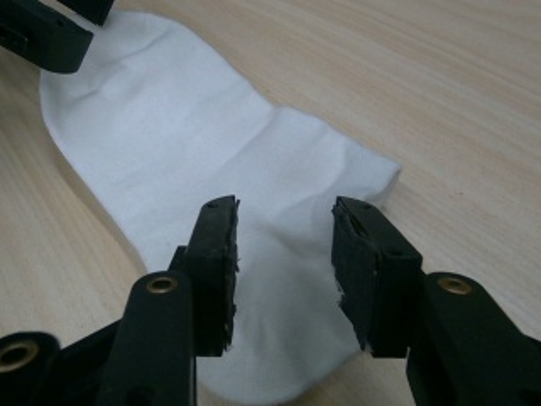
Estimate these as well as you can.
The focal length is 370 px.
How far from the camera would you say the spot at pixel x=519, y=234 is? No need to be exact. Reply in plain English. Seen from the camera, the spot at pixel x=519, y=234 lies at a depth of 13 cm.
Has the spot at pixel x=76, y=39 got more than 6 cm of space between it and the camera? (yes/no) Yes.
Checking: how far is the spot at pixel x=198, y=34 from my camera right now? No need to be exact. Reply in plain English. From where the picture was taken, the spot at pixel x=198, y=34 is about 19 cm away.
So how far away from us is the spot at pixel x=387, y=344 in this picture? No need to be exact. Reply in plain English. The photo places the spot at pixel x=387, y=344 at a depth of 7 cm.
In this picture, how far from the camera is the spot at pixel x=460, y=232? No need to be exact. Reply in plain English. Measured from the camera, the spot at pixel x=460, y=232 is 13 cm away.
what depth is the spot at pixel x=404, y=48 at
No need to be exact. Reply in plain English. The spot at pixel x=404, y=48 is at a depth of 17 cm.
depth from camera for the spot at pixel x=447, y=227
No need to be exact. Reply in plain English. The scene depth at the spot at pixel x=447, y=227 is 13 cm.
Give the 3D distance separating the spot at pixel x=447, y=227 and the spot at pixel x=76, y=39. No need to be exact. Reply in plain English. As the crow flies, the spot at pixel x=447, y=227 to the spot at pixel x=76, y=39 is 15 cm.
